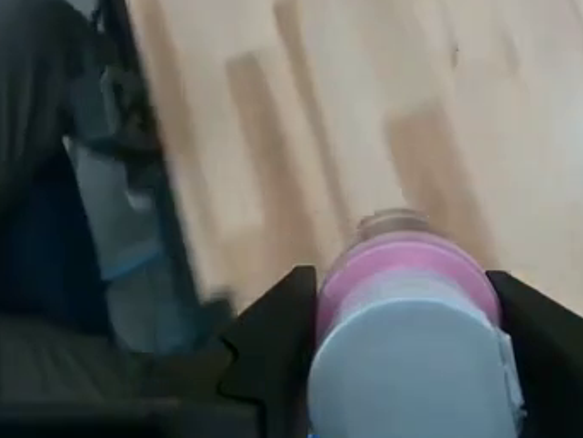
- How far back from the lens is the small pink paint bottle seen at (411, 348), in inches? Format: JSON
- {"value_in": 3.0}
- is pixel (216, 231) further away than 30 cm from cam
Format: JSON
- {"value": true}
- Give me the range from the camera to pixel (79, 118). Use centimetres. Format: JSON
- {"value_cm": 33.5}
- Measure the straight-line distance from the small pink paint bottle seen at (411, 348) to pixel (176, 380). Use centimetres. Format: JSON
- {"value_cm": 3.1}
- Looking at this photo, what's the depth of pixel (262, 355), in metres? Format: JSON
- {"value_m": 0.071}
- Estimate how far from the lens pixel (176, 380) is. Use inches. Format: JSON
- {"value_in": 2.6}
